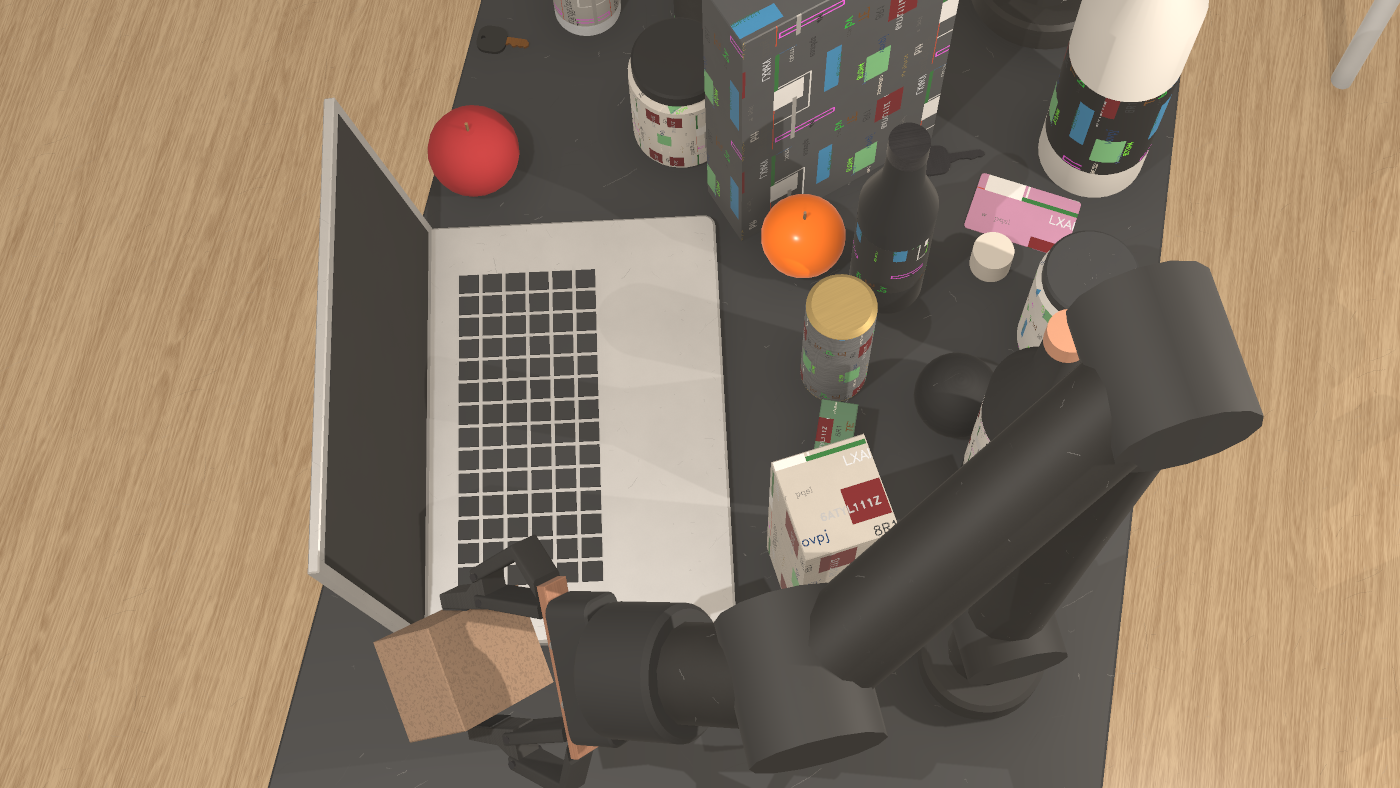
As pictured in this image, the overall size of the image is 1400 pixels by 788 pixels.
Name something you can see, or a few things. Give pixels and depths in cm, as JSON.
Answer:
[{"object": "bottle", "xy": [896, 221], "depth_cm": 136.5}, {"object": "box", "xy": [461, 669], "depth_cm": 103.3}]

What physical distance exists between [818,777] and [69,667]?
1.188m

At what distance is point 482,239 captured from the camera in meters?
1.524

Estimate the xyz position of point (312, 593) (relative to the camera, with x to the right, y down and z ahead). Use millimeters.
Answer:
(-468, 241, 2237)

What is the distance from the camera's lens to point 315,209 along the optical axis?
7.963 ft

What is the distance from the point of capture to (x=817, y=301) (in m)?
1.364

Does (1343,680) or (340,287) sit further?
(1343,680)

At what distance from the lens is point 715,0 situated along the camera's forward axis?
126.6 centimetres

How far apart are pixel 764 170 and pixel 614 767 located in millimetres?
469

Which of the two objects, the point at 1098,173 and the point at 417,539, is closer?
the point at 417,539

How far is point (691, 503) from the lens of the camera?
143.7 cm

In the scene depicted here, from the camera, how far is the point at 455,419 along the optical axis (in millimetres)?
1466

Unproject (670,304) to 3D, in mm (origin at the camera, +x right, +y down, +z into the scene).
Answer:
(-24, -72, 1499)

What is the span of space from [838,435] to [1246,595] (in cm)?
99.3

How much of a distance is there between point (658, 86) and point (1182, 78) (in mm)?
1235

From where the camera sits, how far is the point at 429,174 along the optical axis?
8.015ft

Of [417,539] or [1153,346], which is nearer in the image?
[1153,346]

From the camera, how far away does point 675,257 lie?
4.970ft
